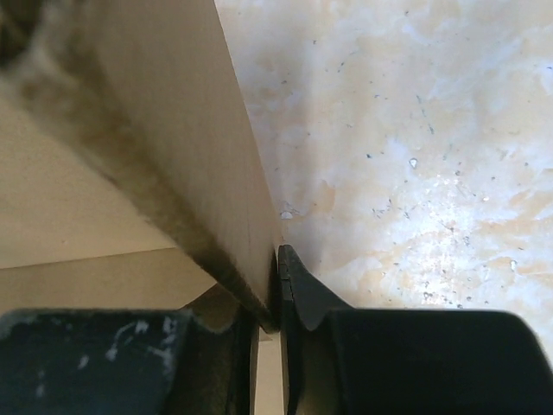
Prompt: Looking at this photo, is the surface at column 141, row 344 or the surface at column 457, row 86 farther from where the picture was taken?
Response: surface at column 457, row 86

Prompt: Order the surface at column 153, row 322 and the surface at column 340, row 178 by distance to the camera: which is closest?
Response: surface at column 153, row 322

Prompt: Where along the depth axis is the surface at column 33, row 243, counting from the camera? Measure in centimeters. Digits only.
Response: 21.4

Prompt: Checking: how far is the surface at column 90, row 384 from my camera right now? Measure in centimeters. Digits only.
Response: 3.0

Prompt: How far off is the surface at column 422, row 184 from whoever took this picture? Measure in centimeters. Digits only.
Response: 20.2

